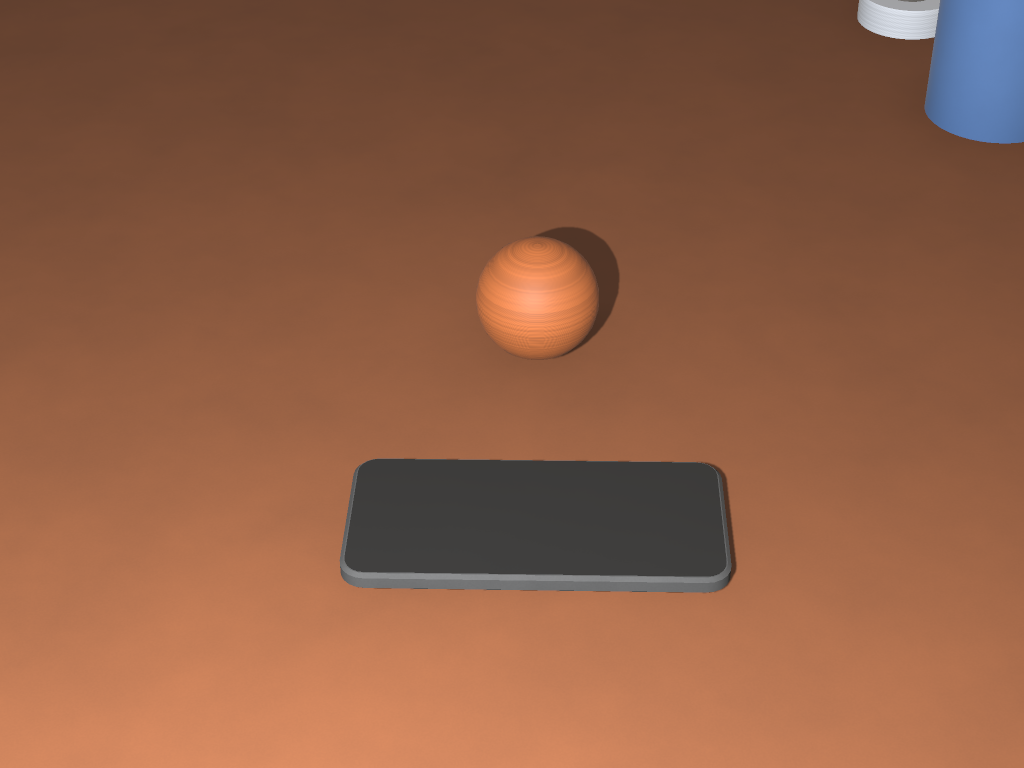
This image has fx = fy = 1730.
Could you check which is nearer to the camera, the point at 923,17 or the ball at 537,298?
the ball at 537,298
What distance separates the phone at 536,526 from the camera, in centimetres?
69.4 centimeters
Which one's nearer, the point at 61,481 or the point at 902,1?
the point at 61,481
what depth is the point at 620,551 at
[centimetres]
68.2 centimeters
